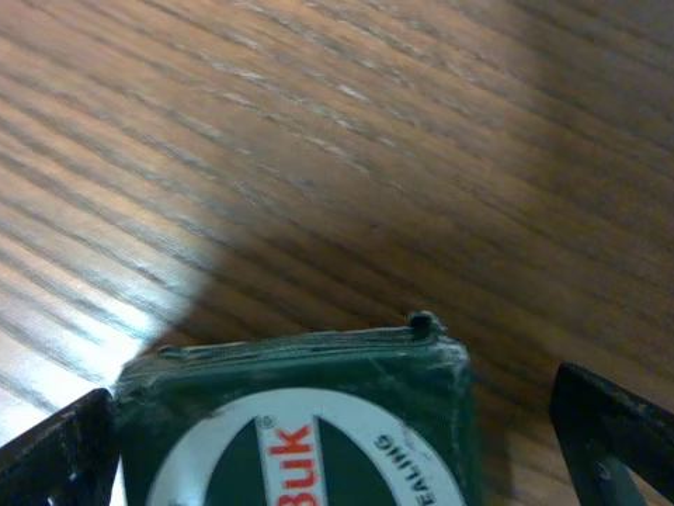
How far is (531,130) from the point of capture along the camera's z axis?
9.7 cm

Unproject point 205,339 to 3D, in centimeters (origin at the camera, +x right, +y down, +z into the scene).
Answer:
(-2.9, 1.9, 10.1)

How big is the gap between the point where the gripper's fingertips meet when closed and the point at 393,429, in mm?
25

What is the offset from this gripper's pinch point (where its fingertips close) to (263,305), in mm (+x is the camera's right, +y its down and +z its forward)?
(-13, -23, 5)

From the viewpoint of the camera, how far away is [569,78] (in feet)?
0.314

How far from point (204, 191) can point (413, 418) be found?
2.46 inches

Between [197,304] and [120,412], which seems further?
[197,304]

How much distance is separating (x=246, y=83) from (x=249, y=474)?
0.250ft

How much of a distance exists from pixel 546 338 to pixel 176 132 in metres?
0.092

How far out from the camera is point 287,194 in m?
0.098

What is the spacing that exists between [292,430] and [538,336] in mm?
58

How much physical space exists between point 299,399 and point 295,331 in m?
0.027

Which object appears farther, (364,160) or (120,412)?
(364,160)

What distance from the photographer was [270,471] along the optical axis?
7.4 cm

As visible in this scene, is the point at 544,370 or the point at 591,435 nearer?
the point at 591,435

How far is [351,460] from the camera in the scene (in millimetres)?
75

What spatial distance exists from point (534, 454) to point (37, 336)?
0.115 metres

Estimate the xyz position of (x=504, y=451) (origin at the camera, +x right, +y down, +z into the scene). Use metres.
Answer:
(0.037, 0.044, 0.102)

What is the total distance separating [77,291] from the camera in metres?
0.100

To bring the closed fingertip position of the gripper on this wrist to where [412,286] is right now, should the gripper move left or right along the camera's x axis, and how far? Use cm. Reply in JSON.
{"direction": "right", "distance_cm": 2.0}

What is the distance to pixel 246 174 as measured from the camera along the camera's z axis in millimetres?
98

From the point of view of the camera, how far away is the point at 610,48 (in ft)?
0.312

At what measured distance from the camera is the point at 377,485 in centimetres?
7.5

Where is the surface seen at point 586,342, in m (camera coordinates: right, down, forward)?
(0.054, 0.019, 0.100)
